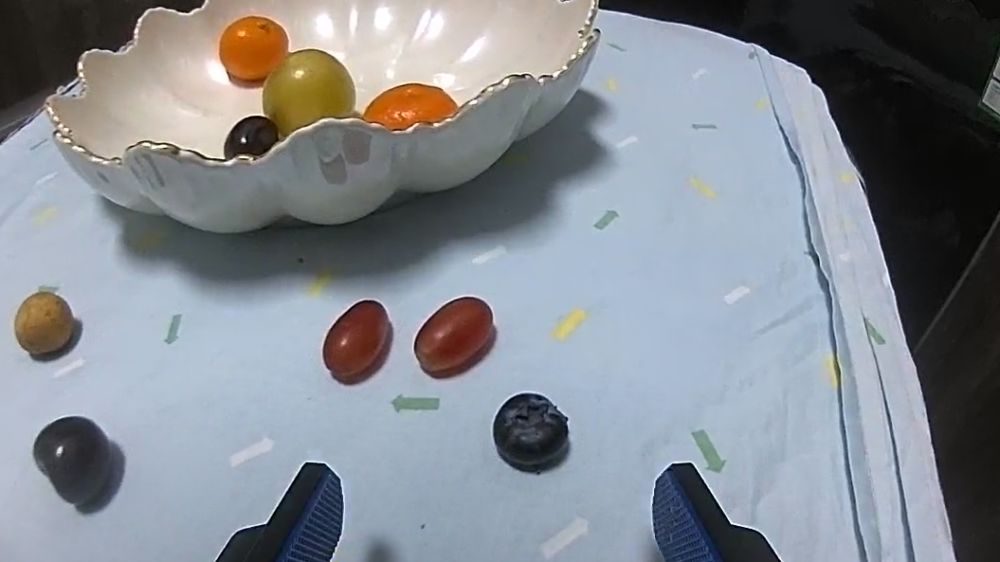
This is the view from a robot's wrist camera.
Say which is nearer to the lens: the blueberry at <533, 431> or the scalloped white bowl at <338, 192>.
blueberry
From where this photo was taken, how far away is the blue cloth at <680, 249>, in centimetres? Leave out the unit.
22.8
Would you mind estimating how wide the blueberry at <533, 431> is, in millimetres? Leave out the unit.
21
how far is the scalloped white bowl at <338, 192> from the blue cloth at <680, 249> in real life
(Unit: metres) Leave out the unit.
0.133
